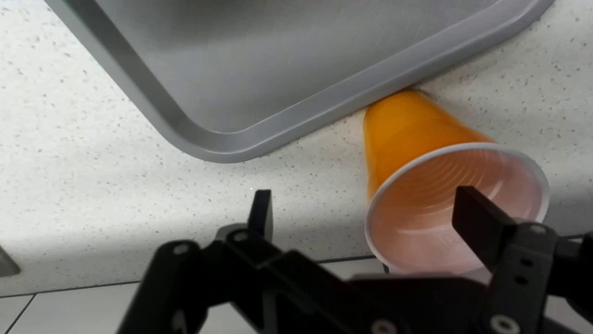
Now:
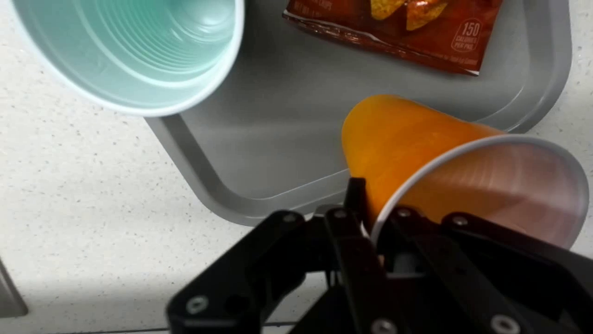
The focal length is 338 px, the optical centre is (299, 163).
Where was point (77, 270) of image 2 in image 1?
[57, 225]
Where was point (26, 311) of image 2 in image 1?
[18, 270]
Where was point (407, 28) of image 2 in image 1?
out of view
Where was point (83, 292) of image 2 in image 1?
[69, 247]
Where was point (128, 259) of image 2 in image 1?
[106, 209]
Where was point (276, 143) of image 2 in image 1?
[241, 63]
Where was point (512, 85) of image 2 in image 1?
out of view
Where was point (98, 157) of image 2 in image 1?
[49, 97]
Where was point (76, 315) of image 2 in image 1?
[68, 270]
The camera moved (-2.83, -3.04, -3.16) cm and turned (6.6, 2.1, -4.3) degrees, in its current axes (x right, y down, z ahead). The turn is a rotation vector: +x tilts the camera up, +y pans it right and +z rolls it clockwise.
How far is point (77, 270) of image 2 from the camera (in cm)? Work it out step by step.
In image 1: (57, 225)
Lens distortion: small
Without the rotation = (57, 225) rotated by (-6.6, -2.1, 4.3) degrees = (25, 249)
Shift in x = 25 - 77 = -52 px
Pixels from centre = 25 - 299 = -274 px
Depth = (focal length * move right - pixels from centre * move ahead) / shift = (338 * (-2.83) - (-274) * (-3.16)) / (-52) = (-956.54 - 865.84) / (-52) = -1822.38 / (-52) = 35.0 cm
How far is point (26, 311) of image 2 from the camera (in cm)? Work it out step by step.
In image 1: (18, 270)
Lens distortion: small
Without the rotation = (18, 270) rotated by (-6.6, -2.1, 4.3) degrees = (-26, 295)
Shift in x = -26 - 26 = -52 px
Pixels from centre = -26 - 299 = -325 px
Depth = (focal length * move right - pixels from centre * move ahead) / shift = (338 * (-2.83) - (-325) * (-3.16)) / (-52) = (-956.54 - 1027) / (-52) = -1983.54 / (-52) = 38.1 cm
